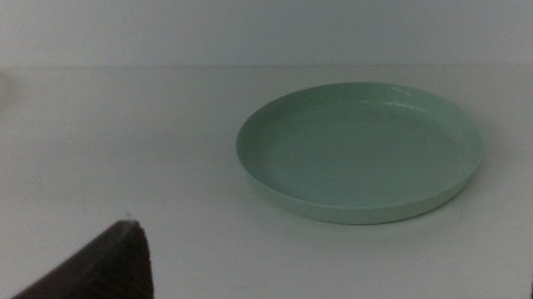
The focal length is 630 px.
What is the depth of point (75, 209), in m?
0.440
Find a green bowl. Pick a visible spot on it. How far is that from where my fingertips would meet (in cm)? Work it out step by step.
Where the fingertips would meet: pixel (340, 274), depth: about 11.9 cm
Green bowl: pixel (361, 150), depth: about 49.6 cm
Ahead = object depth - fingertip depth = 49.6 - 11.9 = 37.7 cm
Right of the fingertips: about 4.0 cm
Down from the fingertips: about 0.4 cm
Distance = sqrt(ahead^2 + right^2 + down^2) = sqrt(37.7^2 + 4.0^2 + 0.4^2) = 37.9 cm
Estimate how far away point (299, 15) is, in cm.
63.1
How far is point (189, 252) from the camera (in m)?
0.395
